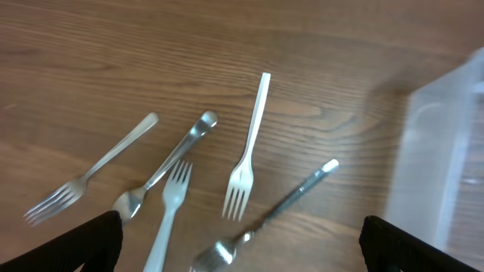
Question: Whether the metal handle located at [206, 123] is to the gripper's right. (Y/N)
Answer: N

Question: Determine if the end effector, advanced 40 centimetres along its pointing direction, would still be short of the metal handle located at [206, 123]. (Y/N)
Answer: N

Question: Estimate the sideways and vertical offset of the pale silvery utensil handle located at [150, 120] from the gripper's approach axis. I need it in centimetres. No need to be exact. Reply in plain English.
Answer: In the gripper frame, pointing the fingers straight at the pale silvery utensil handle located at [150, 120] calls for a shift of 11 centimetres left and 4 centimetres down.

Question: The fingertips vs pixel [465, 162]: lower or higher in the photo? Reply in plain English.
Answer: In the photo, the fingertips appear lower than pixel [465, 162].

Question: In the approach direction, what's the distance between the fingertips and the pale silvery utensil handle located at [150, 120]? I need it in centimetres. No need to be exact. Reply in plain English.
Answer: Moving straight along its axis, the tool tip reaches the level of the pale silvery utensil handle located at [150, 120] after 20 centimetres.

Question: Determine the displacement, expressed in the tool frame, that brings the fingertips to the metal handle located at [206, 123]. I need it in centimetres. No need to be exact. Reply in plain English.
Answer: The hand-frame displacement from the fingertips to the metal handle located at [206, 123] is 4 centimetres left, 4 centimetres down and 19 centimetres forward.

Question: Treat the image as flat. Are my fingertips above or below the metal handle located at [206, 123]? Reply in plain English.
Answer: In the image, the fingertips are below the metal handle located at [206, 123].

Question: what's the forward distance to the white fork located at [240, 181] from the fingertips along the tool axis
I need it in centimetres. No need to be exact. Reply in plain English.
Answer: Looking down the gripper's axis, the fingertips are behind the white fork located at [240, 181] by 16 centimetres.

